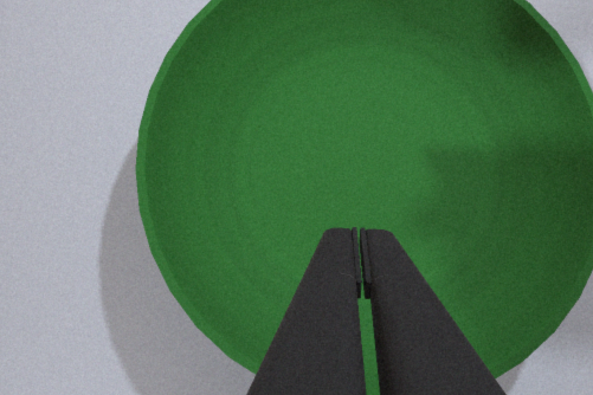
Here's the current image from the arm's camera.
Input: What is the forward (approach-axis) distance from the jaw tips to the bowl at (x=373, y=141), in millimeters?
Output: Roughly 89 mm.
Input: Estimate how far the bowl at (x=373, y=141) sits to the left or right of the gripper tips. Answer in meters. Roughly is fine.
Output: It's 0.01 m to the right.
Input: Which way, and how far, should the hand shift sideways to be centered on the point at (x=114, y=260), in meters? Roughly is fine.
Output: It comes to 0.09 m to the left.
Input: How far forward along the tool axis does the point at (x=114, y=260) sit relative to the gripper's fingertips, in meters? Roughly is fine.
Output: Close to 0.06 m.
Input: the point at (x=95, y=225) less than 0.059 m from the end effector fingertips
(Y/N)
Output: N
